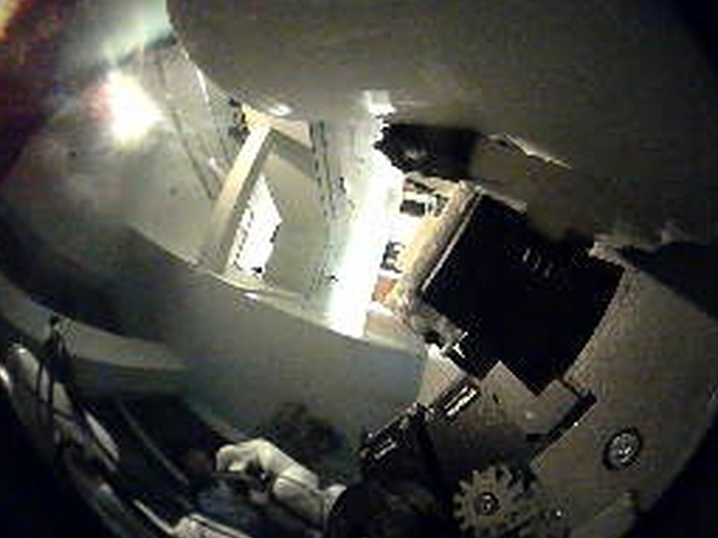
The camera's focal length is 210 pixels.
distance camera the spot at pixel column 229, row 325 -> It's about 235.0 cm away.
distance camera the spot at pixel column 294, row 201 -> It's about 377.4 cm away.
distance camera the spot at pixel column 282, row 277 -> It's about 392.9 cm away.
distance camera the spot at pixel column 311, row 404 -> It's about 212.4 cm away.
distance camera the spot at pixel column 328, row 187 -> It's about 360.8 cm away.
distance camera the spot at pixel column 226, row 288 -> It's about 242.3 cm away.
